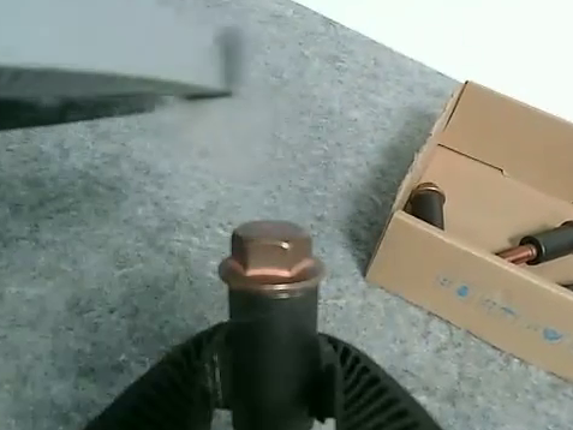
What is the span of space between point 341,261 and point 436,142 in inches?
4.86

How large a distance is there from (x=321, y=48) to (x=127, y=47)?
1.238ft

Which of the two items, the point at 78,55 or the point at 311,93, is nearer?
the point at 78,55

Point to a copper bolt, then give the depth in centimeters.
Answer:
(270, 256), 11.1 centimeters

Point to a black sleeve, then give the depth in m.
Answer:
(268, 340), 0.111 m

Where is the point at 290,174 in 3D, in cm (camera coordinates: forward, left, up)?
(33.3, -0.2, 2.5)

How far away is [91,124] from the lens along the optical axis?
1.077 ft

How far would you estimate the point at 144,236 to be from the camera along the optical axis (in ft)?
0.906

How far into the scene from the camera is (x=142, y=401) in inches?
3.78

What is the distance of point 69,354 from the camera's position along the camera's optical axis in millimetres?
225

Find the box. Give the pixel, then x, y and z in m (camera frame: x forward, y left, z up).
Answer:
(506,310), at (0.251, -0.104, -0.045)

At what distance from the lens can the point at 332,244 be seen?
29.8 centimetres

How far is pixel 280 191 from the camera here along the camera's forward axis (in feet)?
1.053

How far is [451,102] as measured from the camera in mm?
340

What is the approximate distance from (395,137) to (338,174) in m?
0.070

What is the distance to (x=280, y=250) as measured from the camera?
11.1cm

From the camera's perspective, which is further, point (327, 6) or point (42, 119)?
point (327, 6)

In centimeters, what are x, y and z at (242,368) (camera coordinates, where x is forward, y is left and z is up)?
(11.4, 0.9, -3.2)

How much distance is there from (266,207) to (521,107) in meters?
0.177

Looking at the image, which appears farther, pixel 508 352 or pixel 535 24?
pixel 535 24
